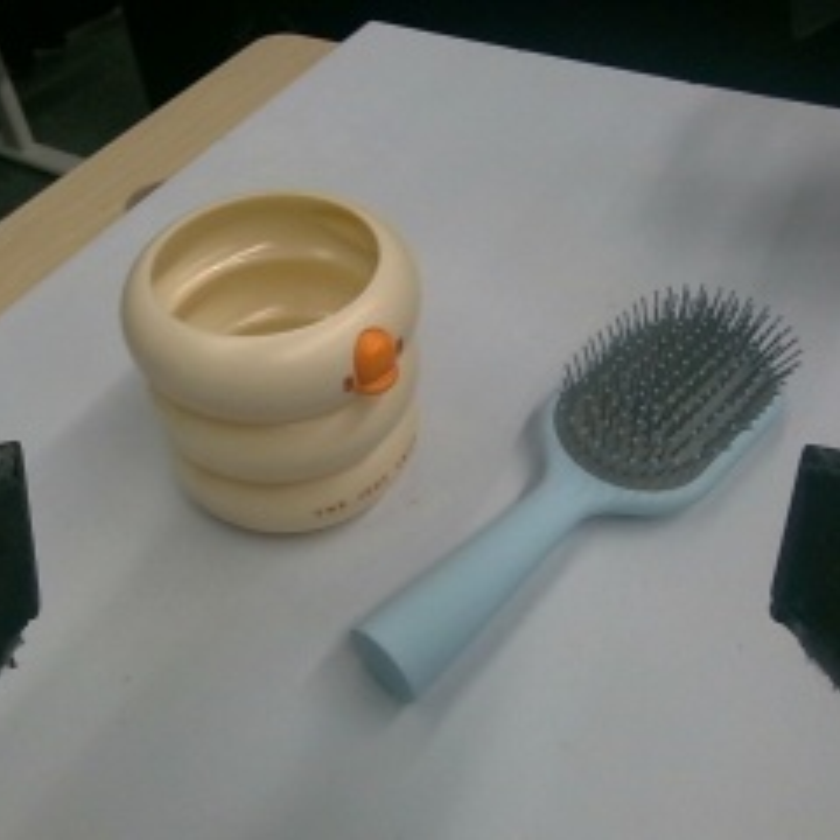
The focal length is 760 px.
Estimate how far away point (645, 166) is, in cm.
45.3
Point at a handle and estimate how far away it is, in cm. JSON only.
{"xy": [425, 621], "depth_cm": 24.5}
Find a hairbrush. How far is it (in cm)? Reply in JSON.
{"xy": [663, 407], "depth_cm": 29.4}
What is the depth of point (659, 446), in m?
0.287
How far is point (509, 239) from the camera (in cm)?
41.6
